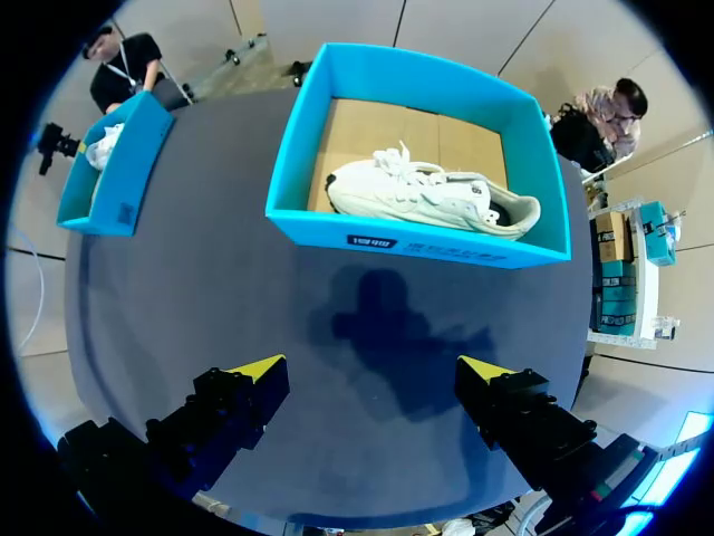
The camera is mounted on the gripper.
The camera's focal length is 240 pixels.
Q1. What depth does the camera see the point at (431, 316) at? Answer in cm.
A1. 35.0

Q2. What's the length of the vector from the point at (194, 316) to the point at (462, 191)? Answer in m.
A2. 0.447

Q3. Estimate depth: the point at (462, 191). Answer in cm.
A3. 25.4

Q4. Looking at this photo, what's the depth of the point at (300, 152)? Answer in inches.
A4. 9.9

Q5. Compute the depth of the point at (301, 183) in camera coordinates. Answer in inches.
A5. 11.3

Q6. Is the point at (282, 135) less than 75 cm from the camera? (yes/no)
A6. yes

